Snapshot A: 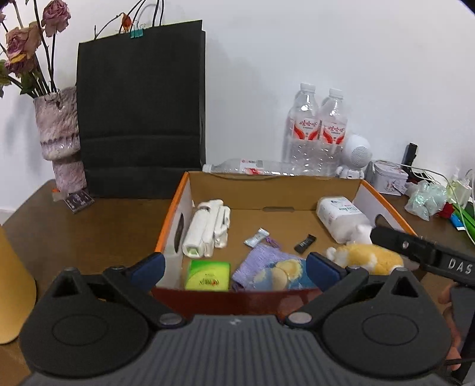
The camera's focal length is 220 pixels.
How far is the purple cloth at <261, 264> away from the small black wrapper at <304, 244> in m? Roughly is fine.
~0.10 metres
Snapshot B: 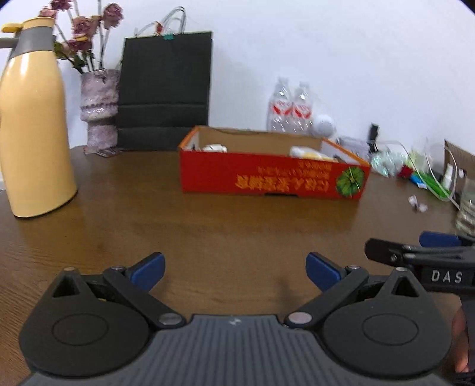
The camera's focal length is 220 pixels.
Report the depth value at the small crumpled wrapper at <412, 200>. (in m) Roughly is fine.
Roughly 0.38 metres from the viewpoint.
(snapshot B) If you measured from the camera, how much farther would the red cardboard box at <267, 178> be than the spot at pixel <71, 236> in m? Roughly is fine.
That's about 0.12 metres.
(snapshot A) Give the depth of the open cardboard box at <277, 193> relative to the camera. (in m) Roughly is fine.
Roughly 0.38 metres.
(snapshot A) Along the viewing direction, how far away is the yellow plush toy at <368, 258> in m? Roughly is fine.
Close to 0.21 metres.
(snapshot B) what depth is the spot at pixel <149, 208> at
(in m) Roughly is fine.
Roughly 0.30 metres from the viewpoint.
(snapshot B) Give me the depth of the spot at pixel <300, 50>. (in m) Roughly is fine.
It's about 0.56 metres away.
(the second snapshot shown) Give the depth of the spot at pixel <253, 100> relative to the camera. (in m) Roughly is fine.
That's 0.63 metres.
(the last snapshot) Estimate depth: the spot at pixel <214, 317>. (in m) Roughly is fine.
The camera is 0.06 metres from the spot at pixel <214, 317>.
